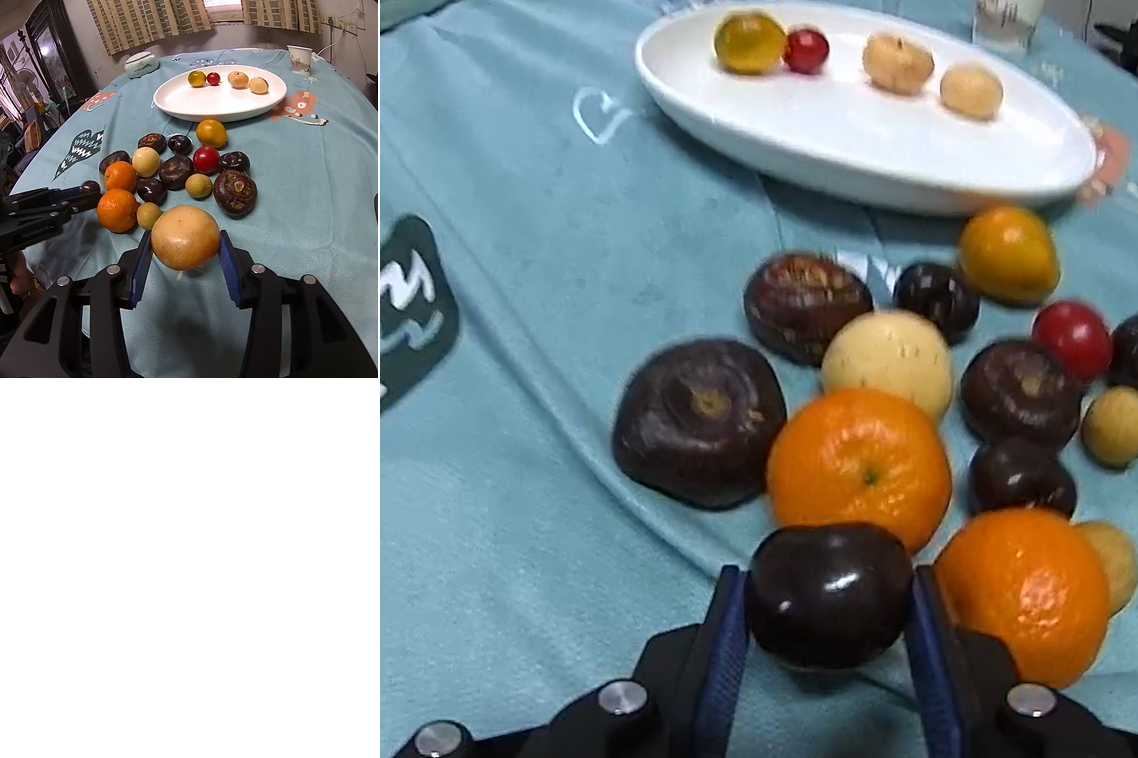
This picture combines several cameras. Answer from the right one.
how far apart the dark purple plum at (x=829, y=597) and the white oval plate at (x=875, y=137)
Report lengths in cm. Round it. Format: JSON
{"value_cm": 26}
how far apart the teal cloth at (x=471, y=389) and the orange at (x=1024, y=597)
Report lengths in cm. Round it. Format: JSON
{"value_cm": 16}
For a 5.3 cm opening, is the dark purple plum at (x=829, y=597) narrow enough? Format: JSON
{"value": true}
